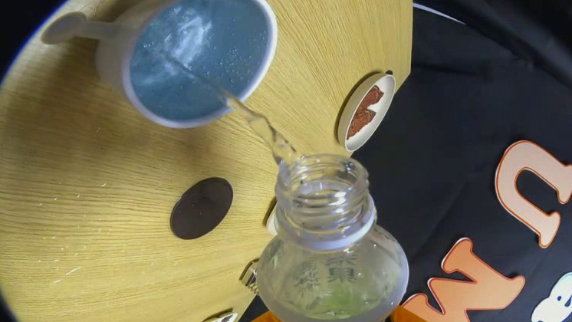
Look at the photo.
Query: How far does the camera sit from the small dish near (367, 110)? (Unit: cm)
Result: 57.0 centimeters
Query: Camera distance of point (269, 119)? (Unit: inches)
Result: 15.1 inches
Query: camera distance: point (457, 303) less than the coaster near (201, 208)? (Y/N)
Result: N
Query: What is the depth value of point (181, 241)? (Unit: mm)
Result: 359 millimeters
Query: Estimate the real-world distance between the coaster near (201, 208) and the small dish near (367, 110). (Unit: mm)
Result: 440 millimeters
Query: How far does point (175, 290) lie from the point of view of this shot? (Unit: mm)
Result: 391 millimeters
